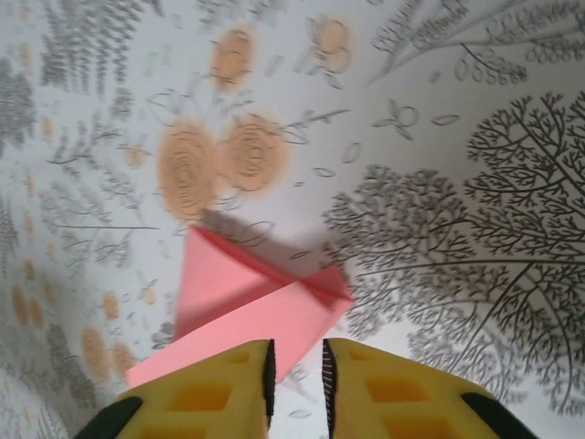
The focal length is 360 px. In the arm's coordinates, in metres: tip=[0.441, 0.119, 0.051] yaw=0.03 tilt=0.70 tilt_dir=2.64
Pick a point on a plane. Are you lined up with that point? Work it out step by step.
Plane: at (247, 311)
Going straight down, the gripper lands at: (359, 314)
Error right in the picture ≈ -0.052 m
Error up in the picture ≈ -0.009 m
Picture right, in the arm's axes = (cos(yaw), sin(yaw)) = (cos(0.03), sin(0.03)) = (1.000, 0.030)
Picture up, in the arm's axes = (-sin(yaw), cos(yaw)) = (-0.030, 1.000)
Move = error right × picture right + error up × picture up = -0.052 × (1.000, 0.030) + (-0.009) × (-0.030, 1.000) = (-0.052, -0.011) m
Goal = tip + move = (0.441, 0.119) + (-0.052, -0.011) = (0.389, 0.108) m
Distance to move = √((-0.052)² + (-0.011)²) = 0.053 m
Lined up (within 0.02 m)? 0.053 ≥ 0.02, so no
